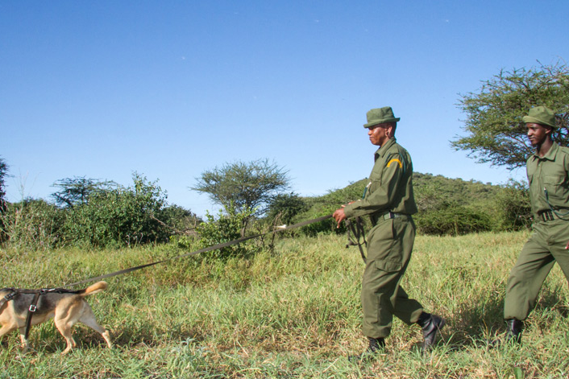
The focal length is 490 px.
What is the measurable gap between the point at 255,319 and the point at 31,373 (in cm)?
180

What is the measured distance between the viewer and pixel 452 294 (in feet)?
16.9

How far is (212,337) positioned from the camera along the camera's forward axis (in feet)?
13.2

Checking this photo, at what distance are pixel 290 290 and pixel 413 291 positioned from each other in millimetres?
1339

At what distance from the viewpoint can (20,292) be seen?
12.4ft

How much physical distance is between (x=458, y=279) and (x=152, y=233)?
8.12m

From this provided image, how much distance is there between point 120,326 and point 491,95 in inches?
640

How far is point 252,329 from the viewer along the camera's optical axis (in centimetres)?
419

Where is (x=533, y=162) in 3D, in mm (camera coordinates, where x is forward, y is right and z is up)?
(4301, 2155, 232)

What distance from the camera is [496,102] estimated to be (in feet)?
56.1

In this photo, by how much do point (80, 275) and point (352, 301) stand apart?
12.9 ft

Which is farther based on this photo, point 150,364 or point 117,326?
point 117,326

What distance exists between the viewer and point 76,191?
16262 mm

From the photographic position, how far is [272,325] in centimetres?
427

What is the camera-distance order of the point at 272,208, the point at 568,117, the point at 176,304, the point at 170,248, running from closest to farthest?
1. the point at 176,304
2. the point at 170,248
3. the point at 568,117
4. the point at 272,208

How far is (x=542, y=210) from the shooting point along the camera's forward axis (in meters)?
4.13

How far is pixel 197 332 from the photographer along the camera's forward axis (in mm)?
4187

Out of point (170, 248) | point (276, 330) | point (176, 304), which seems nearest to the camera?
point (276, 330)

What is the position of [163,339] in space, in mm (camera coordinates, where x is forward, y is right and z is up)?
(3969, -991, -1221)

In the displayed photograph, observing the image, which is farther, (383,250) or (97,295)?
(97,295)

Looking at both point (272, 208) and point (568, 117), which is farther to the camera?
point (272, 208)

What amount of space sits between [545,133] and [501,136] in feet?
49.2

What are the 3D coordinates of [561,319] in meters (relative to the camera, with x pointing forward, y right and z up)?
(4.45, 2.46, -1.16)
